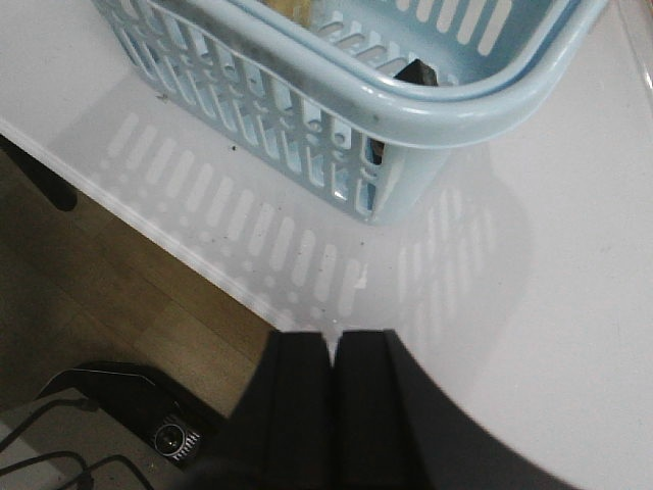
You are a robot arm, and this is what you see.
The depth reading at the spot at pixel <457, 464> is 6.9cm.
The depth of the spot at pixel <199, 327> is 114.2cm.
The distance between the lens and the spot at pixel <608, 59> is 43.8cm.
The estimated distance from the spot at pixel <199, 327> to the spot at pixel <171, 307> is 8.0cm.
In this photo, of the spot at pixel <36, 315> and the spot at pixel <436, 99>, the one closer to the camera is the spot at pixel <436, 99>.
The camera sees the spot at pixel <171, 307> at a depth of 115.6cm.
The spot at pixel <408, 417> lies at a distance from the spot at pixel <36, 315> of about 125.7cm.
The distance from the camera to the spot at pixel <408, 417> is 8.0cm.
